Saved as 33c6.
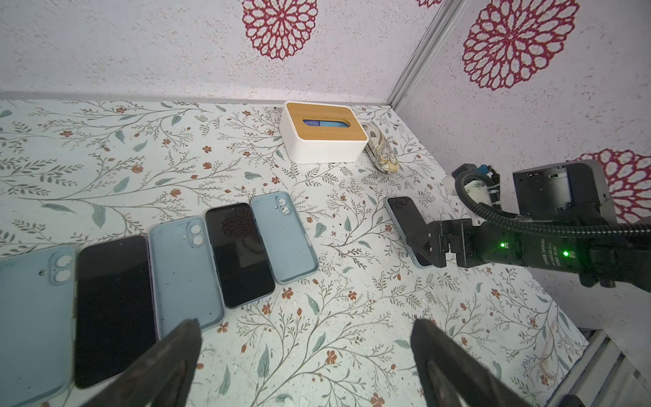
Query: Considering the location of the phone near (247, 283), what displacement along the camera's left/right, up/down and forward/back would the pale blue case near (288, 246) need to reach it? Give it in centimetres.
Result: Left by 5.1 cm, down by 3.8 cm, back by 5.2 cm.
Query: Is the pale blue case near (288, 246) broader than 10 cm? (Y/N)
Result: N.
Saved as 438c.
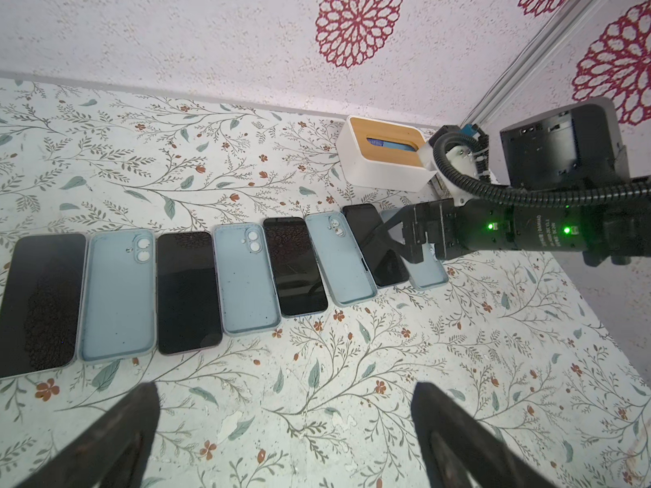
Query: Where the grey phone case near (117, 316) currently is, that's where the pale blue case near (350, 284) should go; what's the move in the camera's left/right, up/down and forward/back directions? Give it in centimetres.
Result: Left by 28.5 cm, down by 1.9 cm, back by 10.2 cm.
